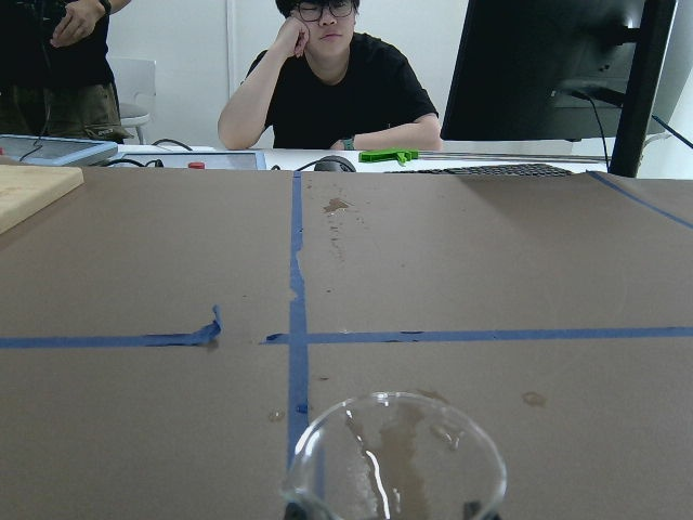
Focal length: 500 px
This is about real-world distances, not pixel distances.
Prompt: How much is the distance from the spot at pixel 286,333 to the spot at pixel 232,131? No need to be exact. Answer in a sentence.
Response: From the spot at pixel 286,333 to the spot at pixel 232,131 it is 105 cm.

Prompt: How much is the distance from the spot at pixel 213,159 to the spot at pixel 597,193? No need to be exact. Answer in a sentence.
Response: From the spot at pixel 213,159 to the spot at pixel 597,193 it is 72 cm.

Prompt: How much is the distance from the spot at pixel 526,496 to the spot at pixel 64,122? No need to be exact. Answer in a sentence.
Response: From the spot at pixel 526,496 to the spot at pixel 64,122 it is 165 cm.

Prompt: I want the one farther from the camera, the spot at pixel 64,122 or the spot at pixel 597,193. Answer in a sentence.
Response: Seen from the camera, of the spot at pixel 64,122 and the spot at pixel 597,193 the further one is the spot at pixel 64,122.

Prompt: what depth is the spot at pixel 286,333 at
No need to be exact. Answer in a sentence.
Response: From where the picture was taken, the spot at pixel 286,333 is about 29 cm away.

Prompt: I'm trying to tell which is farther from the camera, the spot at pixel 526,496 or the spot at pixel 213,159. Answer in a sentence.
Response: Checking the spot at pixel 526,496 against the spot at pixel 213,159, the farther from the camera turns out to be the spot at pixel 213,159.

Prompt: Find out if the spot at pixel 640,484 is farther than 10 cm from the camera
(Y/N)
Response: Y

